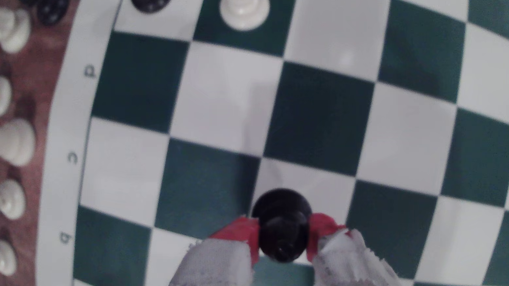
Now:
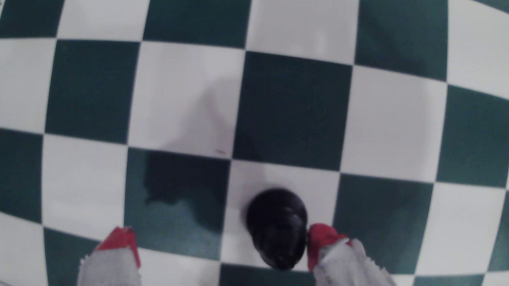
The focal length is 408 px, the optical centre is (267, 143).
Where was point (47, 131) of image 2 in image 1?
[158, 226]
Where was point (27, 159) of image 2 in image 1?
[131, 247]
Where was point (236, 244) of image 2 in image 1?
out of view
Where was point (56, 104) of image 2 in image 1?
[172, 202]
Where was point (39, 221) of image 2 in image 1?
out of view
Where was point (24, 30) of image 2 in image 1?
[135, 121]
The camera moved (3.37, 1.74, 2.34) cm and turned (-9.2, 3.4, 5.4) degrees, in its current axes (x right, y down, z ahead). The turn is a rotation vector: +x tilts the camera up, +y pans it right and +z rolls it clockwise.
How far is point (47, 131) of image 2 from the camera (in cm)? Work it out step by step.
Match in image 1: (158, 226)
Lens distortion: too large to triangulate
Depth ~ 13.4 cm
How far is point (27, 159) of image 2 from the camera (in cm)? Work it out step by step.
Match in image 1: (131, 247)
Lens distortion: too large to triangulate
Depth ~ 13.6 cm
